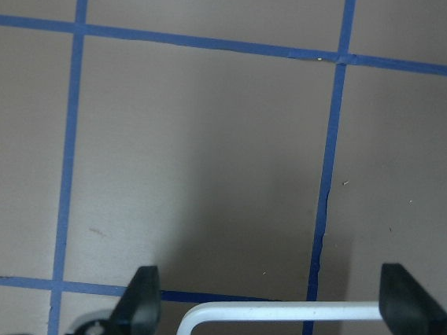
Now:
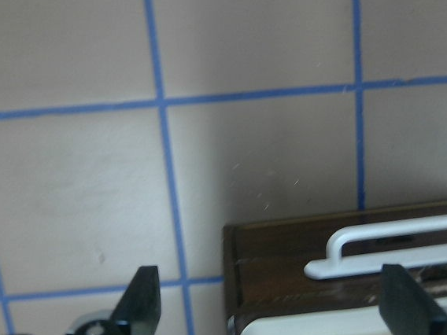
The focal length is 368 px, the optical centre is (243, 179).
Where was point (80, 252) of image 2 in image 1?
out of view
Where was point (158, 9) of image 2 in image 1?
[75, 177]
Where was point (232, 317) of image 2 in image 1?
out of view
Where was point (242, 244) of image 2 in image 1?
out of view
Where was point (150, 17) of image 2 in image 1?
[63, 185]
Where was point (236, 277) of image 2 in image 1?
out of view
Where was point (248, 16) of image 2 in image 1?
[183, 204]
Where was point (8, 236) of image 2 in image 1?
out of view
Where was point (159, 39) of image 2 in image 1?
[69, 212]
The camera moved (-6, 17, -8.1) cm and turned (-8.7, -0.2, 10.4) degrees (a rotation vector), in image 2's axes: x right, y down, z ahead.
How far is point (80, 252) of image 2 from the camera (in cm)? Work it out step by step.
In image 1: out of view, so can't triangulate
Estimated depth ≈ 47.4 cm
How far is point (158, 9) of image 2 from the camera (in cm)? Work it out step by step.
In image 1: (75, 177)
Lens distortion: small
Corrected for the turn = (75, 177) rotated by (8.7, 0.2, -10.4) degrees = (73, 152)
Disparity in y = 152 - 9 = 143 px
Pixels from centre = 152 - 179 = -27 px
Depth = (focal length * move down - pixels from centre * move ahead) / disparity = (368 * 17 - (-27) * (-8.1)) / 143 = (6256 - 218.7) / 143 = 6037.3 / 143 = 42.2 cm
